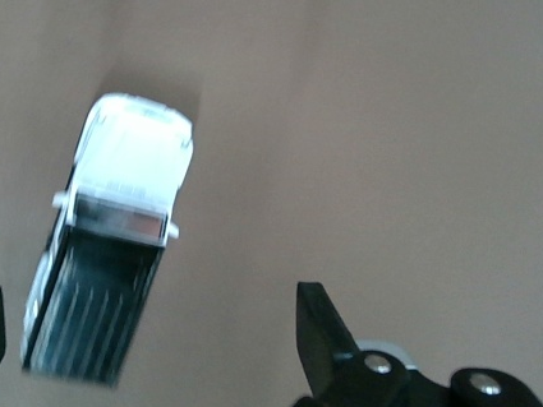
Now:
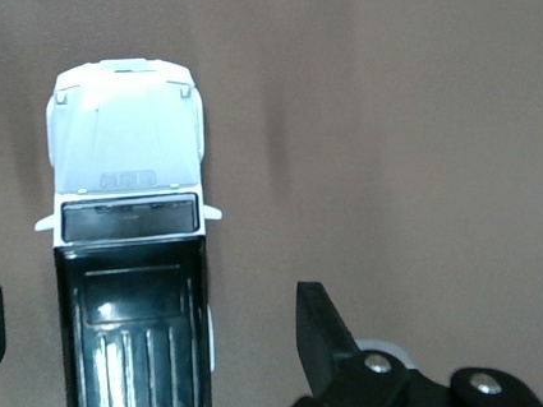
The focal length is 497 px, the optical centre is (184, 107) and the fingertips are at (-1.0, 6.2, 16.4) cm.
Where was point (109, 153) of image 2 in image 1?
[119, 168]
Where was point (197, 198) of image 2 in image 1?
[167, 218]
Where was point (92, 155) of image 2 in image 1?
[108, 165]
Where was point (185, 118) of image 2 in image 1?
[179, 160]
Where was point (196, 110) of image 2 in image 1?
[189, 157]
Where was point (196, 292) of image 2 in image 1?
[145, 280]
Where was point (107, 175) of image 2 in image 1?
[113, 183]
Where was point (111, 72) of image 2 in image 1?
[140, 109]
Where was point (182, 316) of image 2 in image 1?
[132, 292]
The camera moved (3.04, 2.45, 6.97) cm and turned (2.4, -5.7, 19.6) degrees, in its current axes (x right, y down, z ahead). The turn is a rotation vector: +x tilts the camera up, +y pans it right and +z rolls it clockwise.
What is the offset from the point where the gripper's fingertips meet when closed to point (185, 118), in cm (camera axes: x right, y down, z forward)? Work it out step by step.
Same point in image 1: (179, 160)
Lens distortion: small
Without the rotation = (179, 160) rotated by (-2.4, 5.7, -19.6) degrees = (250, 171)
Shift in x = 250 − 185 = 65 px
Pixels from centre = 250 − 184 = 66 px
Depth = (focal length × move right − pixels from centre × move ahead) / shift = (497 × 3.04 − 66 × 6.97) / 65 = (1510.88 − 460.02) / 65 = 1050.86 / 65 = 16.2 cm
Right of the camera = (x − centre x) × depth / focal length = (185 − 184) × 16.2 / 497 = 0.0 cm
Down from the camera = (y − centre y) × depth / focal length = (118 − 107) × 16.2 / 497 = 0.4 cm
Offset = (right, down, depth) − fingertips = (0.0, 0.4, 16.2) − (-1.0, 6.2, 16.4) = (1.0, -5.8, -0.2) cm
Would closing now pinch that exact spot? no
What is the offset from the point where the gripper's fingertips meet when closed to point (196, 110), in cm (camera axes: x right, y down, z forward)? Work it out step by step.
Same point in image 1: (189, 157)
Lens distortion: small
Without the rotation = (189, 157) rotated by (-2.4, 5.7, -19.6) degrees = (258, 165)
Shift in x = 258 − 196 = 62 px
Pixels from centre = 258 − 184 = 74 px
Depth = (focal length × move right − pixels from centre × move ahead) / shift = (497 × 3.04 − 74 × 6.97) / 62 = (1510.88 − 515.78) / 62 = 995.1 / 62 = 16.1 cm
Right of the camera = (x − centre x) × depth / focal length = (196 − 184) × 16.1 / 497 = 0.4 cm
Down from the camera = (y − centre y) × depth / focal length = (110 − 107) × 16.1 / 497 = 0.1 cm
Offset = (right, down, depth) − fingertips = (0.4, 0.1, 16.1) − (-1.0, 6.2, 16.4) = (1.4, -6.1, -0.3) cm
Would closing now pinch that exact spot? no
